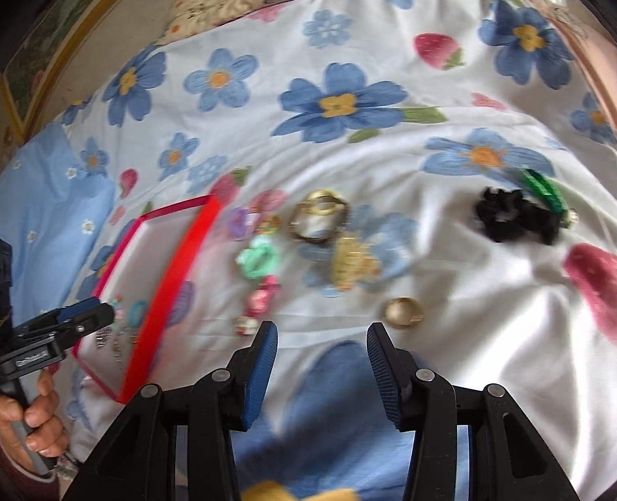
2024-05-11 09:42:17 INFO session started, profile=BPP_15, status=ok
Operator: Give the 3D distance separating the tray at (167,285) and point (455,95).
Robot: About 56.8 cm.
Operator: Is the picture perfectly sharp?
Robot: No, it looks somewhat soft, and many of the small items lack fine detail.
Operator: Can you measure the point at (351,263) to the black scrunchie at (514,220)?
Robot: About 14.2 cm.
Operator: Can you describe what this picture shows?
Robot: Small accessories and a red-edged tray lie on a white floral sheet, with black gripper fingers in the foreground and a hand holding another device at the left.
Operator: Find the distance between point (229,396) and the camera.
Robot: About 6.8 cm.
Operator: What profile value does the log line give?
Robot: BPP_15
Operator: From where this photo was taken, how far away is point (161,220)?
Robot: About 38.2 cm.
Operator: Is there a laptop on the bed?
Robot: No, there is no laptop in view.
